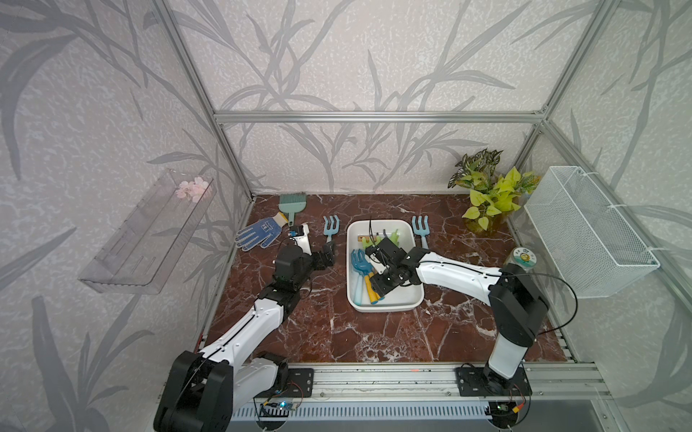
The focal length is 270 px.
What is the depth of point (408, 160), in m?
1.14
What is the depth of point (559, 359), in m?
0.80
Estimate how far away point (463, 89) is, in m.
0.91
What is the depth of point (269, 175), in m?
1.19
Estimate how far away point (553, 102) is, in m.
0.90
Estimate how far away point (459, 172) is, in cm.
100.5
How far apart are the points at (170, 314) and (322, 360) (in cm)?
46.8
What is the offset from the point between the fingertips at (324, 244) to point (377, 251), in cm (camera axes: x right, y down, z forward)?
16.3, 0.4, -13.3
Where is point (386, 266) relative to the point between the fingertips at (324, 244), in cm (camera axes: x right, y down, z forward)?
18.6, 4.6, -13.0
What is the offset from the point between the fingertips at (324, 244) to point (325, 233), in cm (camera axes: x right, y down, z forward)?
-2.9, -2.0, 23.2
